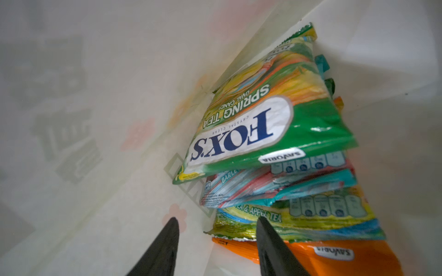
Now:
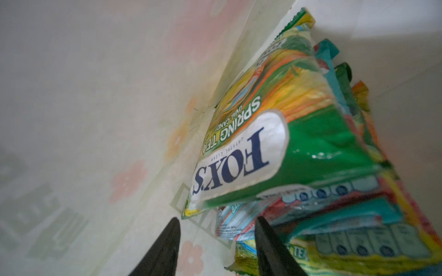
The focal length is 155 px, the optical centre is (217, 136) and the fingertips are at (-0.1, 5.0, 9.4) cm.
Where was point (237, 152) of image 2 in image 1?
[241, 127]
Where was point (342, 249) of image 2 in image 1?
[309, 212]
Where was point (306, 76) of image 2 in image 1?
[310, 76]
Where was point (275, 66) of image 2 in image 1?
[284, 63]
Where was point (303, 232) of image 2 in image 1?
[282, 197]
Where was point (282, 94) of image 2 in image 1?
[289, 85]
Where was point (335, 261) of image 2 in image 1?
[302, 221]
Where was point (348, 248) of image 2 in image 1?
[313, 211]
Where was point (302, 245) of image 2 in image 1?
[277, 211]
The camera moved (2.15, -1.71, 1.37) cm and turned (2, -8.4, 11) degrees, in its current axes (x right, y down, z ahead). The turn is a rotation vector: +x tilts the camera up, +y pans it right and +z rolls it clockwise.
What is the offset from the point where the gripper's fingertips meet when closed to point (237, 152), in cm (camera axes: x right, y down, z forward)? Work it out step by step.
In image 1: (241, 127)
Lens distortion: small
Corrected for the turn = (241, 127) rotated by (-2, 8.4, -11) degrees = (263, 125)
Shift in y = 125 − 152 = -27 px
Pixels from centre = 125 − 136 = -11 px
Depth = (focal length × move down − pixels from centre × move ahead) / shift = (155 × (-1.71) − (-11) × 1.37) / (-27) = (-265.05 − (-15.07)) / (-27) = -249.98 / (-27) = 9.3 cm
Right of the camera = (x − centre x) × depth / focal length = (237 − 217) × 9.3 / 155 = 1.2 cm
Down from the camera = (y − centre y) × depth / focal length = (152 − 136) × 9.3 / 155 = 1.0 cm
From the fingertips = (right, down, depth) − fingertips = (1.2, 1.0, 9.3) − (-0.1, 5.0, 9.4) = (1.3, -4.0, -0.1) cm
Between the fingers? no
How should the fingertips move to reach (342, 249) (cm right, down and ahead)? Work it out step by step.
In image 1: (309, 212)
Lens distortion: small
Corrected for the turn = (309, 212) rotated by (-2, 8.4, -11) degrees = (361, 204)
Shift in y = 204 − 249 = -45 px
Pixels from centre = 204 − 136 = 68 px
Depth = (focal length × move down − pixels from centre × move ahead) / shift = (155 × (-1.71) − 68 × 1.37) / (-45) = (-265.05 − 93.16) / (-45) = -358.21 / (-45) = 8.0 cm
Right of the camera ≈ 6.5 cm
Down from the camera ≈ 5.5 cm
From the fingertips = (right, down, depth) − fingertips = (6.5, 5.5, 8.0) − (-0.1, 5.0, 9.4) = (6.6, 0.5, -1.4) cm
Between the fingers? no
